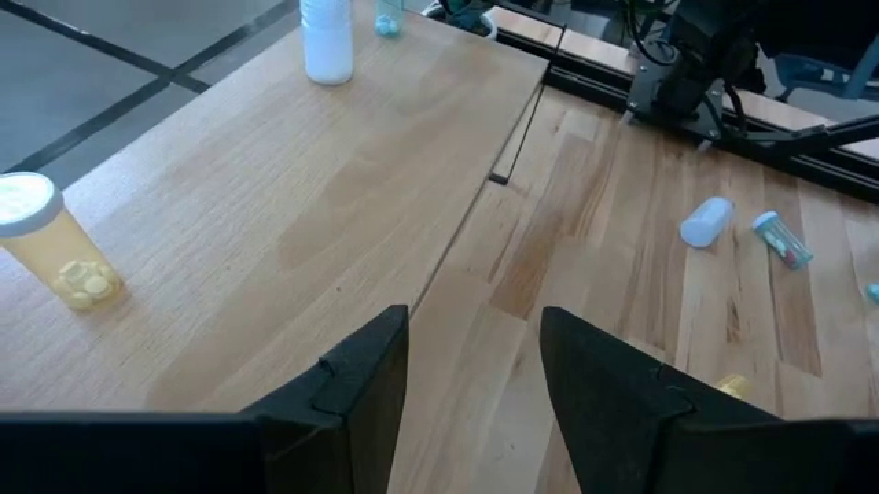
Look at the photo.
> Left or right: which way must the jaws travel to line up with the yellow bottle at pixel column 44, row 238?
left
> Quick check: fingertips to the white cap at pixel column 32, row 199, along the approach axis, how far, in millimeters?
54
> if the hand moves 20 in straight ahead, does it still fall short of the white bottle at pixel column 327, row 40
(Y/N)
N
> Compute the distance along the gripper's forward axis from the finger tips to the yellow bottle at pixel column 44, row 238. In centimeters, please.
5.5
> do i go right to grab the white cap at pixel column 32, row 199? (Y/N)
N
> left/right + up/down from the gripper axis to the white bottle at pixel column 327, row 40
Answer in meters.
0.082 to the left, 0.084 up
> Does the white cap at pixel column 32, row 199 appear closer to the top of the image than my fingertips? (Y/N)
Y
